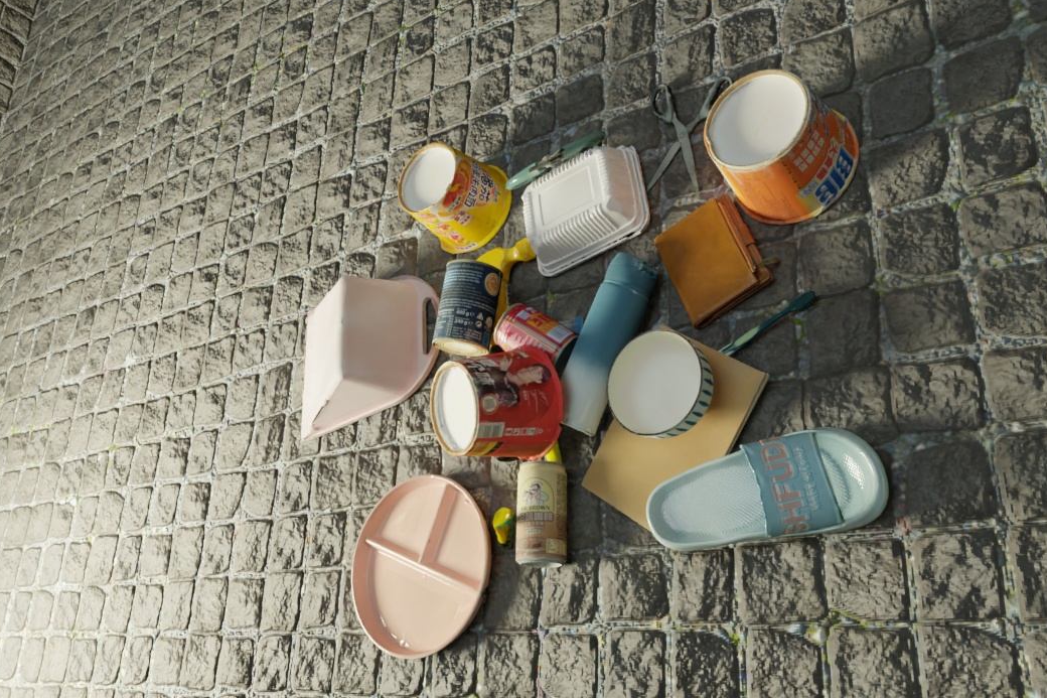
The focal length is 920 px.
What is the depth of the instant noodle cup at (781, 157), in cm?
101.5
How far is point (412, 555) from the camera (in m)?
1.165
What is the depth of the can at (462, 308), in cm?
119.3
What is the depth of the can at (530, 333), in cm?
114.0
